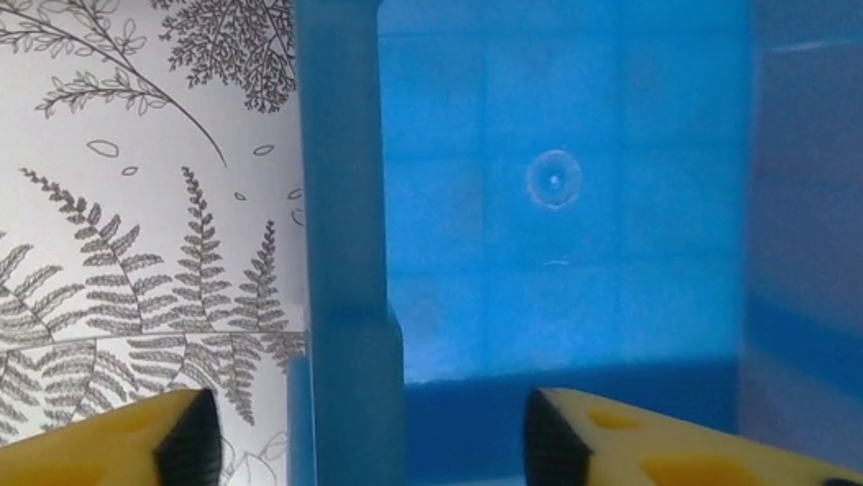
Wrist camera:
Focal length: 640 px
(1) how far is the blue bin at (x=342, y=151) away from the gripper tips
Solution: Something like 4.5 centimeters.
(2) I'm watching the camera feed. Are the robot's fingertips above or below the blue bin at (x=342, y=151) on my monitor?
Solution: The robot's fingertips appear below the blue bin at (x=342, y=151) in the photo.
